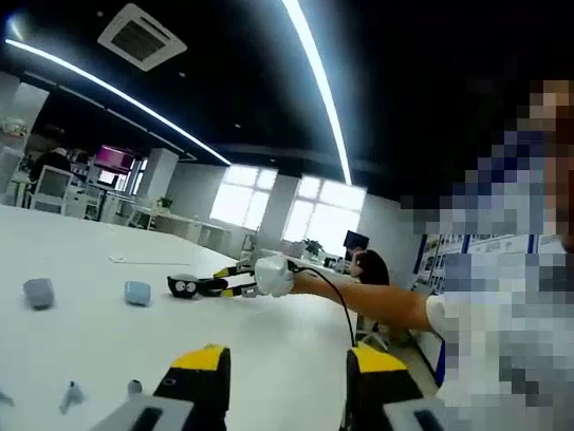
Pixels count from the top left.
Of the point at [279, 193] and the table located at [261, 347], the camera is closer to the table located at [261, 347].
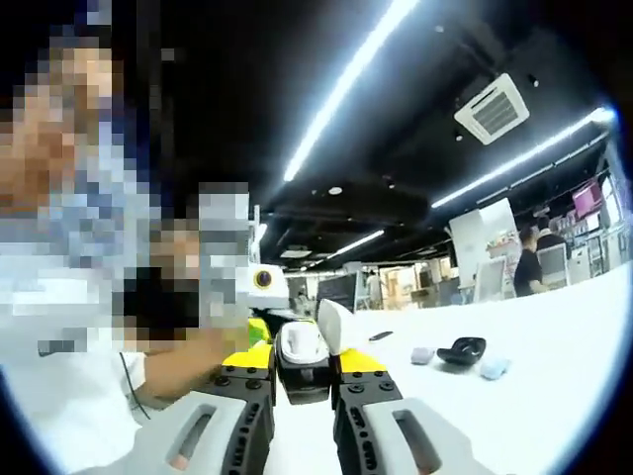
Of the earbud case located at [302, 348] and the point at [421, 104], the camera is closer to the earbud case located at [302, 348].
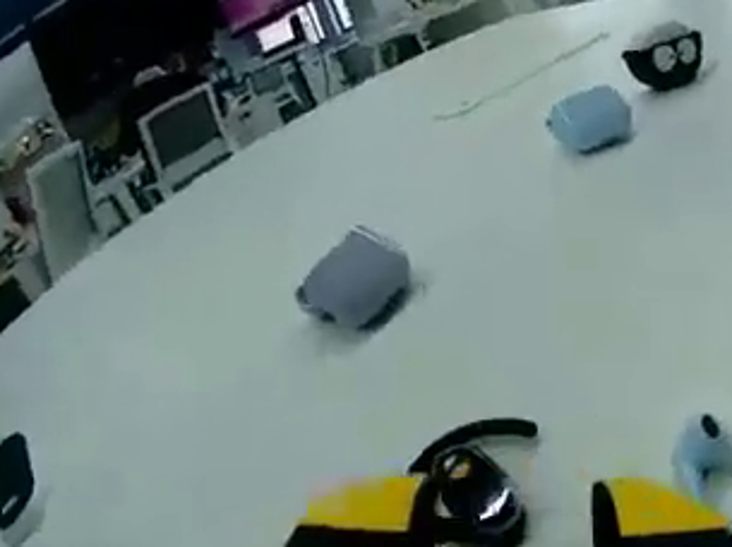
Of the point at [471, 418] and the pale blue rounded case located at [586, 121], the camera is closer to the point at [471, 418].
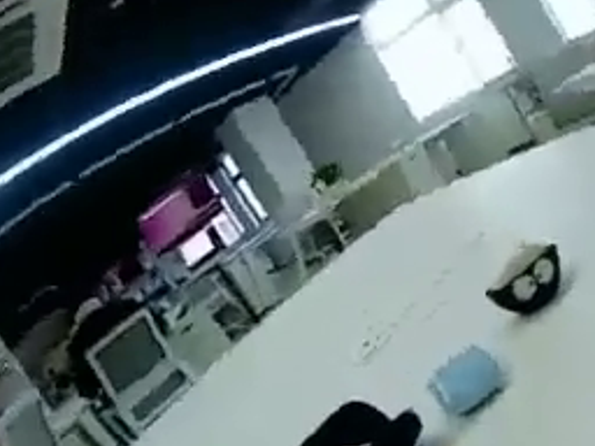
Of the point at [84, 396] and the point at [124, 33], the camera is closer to the point at [84, 396].
